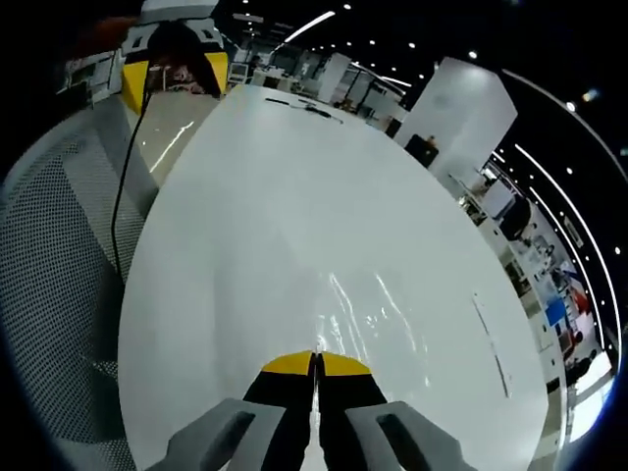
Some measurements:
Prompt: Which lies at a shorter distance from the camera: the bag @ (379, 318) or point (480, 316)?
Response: the bag @ (379, 318)

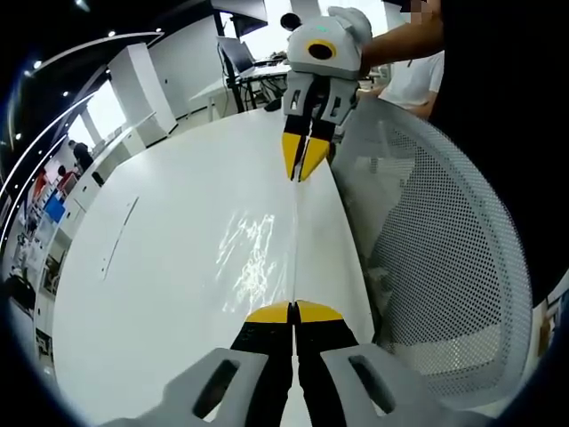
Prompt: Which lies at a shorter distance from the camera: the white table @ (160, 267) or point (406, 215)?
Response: point (406, 215)

